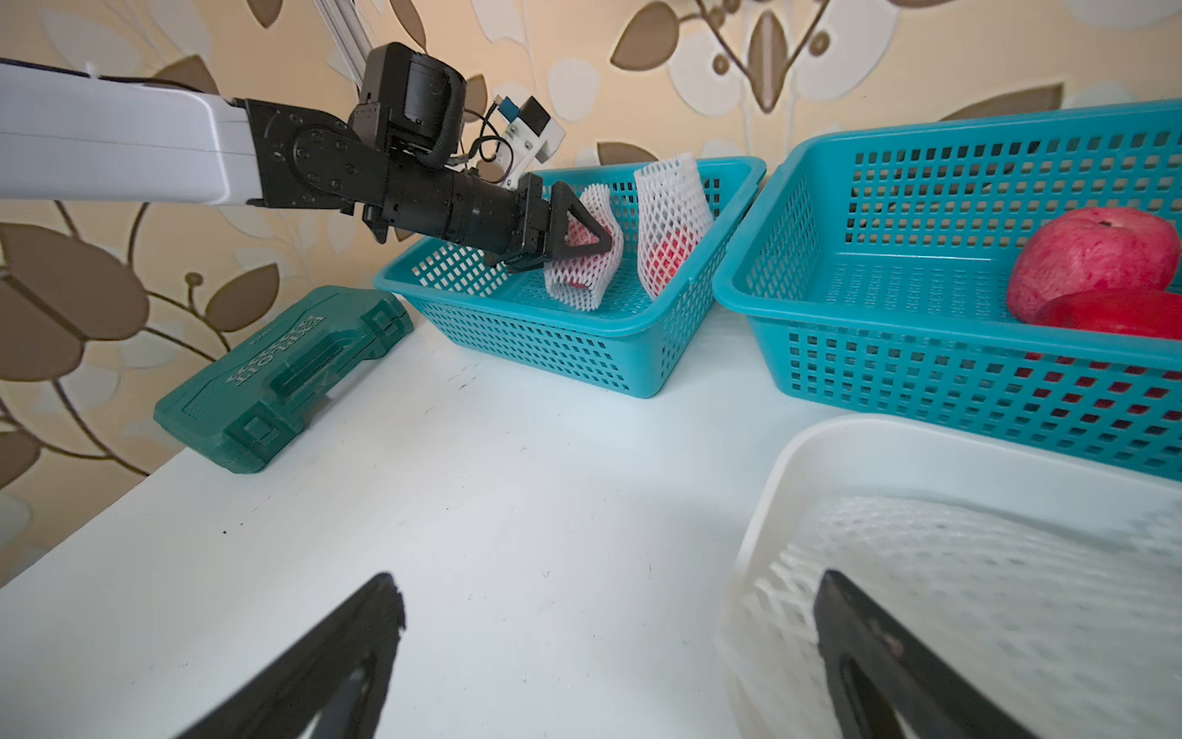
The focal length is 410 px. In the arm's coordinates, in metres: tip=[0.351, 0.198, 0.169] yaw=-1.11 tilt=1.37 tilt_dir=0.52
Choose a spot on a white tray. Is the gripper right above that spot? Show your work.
White tray: pixel (833, 435)
Where the gripper would land: below the image
Error right in the image ≈ 0.104 m
Error up in the image ≈ 0.116 m
Image right, in the arm's axes = (cos(yaw), sin(yaw)) = (cos(-1.11), sin(-1.11)) = (0.445, -0.896)
Image up, in the arm's axes = (-sin(yaw), cos(yaw)) = (0.896, 0.445)
Move = error right × image right + error up × image up = 0.104 × (0.445, -0.896) + 0.116 × (0.896, 0.445) = (0.150, -0.042) m
Goal = tip + move = (0.351, 0.198) + (0.150, -0.042) = (0.501, 0.156) m
Distance to move = √(0.150² + (-0.042)²) = 0.156 m
Lined up (within 0.02 m)? 0.156 ≥ 0.02, so no
